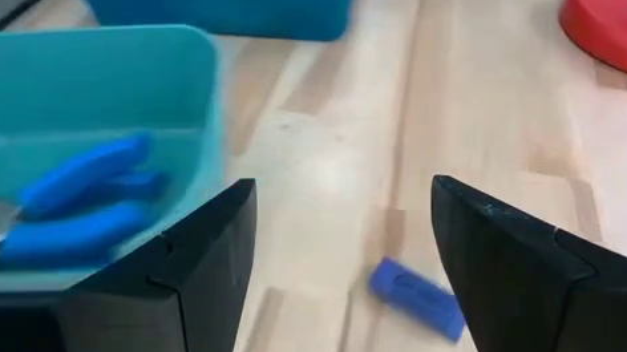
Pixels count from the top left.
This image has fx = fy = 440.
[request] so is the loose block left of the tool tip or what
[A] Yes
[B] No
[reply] [B]
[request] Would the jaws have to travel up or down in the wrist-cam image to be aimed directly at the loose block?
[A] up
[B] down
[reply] [B]
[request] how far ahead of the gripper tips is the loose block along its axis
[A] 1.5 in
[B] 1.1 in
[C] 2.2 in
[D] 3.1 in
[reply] [D]
